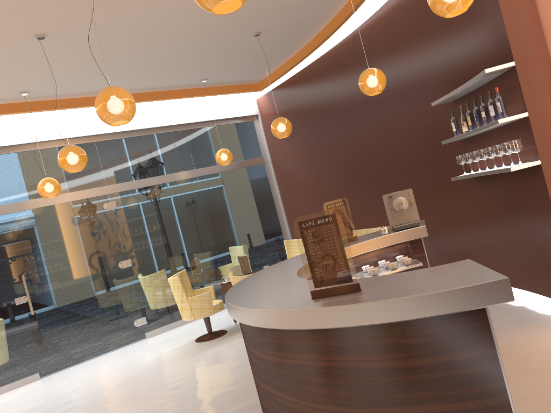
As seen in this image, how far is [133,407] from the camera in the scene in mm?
4800

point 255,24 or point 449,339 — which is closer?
point 449,339

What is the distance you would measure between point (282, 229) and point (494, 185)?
5.22 meters

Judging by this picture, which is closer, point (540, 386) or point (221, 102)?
point (540, 386)

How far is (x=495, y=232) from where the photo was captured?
205 inches

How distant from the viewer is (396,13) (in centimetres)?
604

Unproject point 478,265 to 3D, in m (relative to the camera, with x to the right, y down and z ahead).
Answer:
(0.92, 0.27, 2.17)

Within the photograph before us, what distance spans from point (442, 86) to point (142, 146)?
515cm

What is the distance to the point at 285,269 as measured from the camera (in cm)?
371

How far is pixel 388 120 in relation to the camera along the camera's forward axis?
6.77 m

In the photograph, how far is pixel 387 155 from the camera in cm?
697

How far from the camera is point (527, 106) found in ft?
13.3

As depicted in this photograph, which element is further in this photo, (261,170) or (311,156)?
(261,170)

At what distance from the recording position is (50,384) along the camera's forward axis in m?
6.58

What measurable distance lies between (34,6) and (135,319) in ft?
16.6

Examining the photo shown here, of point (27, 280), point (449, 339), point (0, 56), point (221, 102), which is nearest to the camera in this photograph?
point (449, 339)

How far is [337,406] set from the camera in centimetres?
225

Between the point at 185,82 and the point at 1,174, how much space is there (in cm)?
317

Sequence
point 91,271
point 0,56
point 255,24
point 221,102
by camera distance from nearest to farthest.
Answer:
point 0,56 → point 255,24 → point 91,271 → point 221,102

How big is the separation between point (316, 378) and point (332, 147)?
6131mm

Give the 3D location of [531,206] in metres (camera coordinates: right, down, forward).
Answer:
(2.37, 0.00, 4.41)

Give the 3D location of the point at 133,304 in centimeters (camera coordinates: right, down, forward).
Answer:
(-235, 162, 792)

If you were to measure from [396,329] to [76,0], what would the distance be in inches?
170
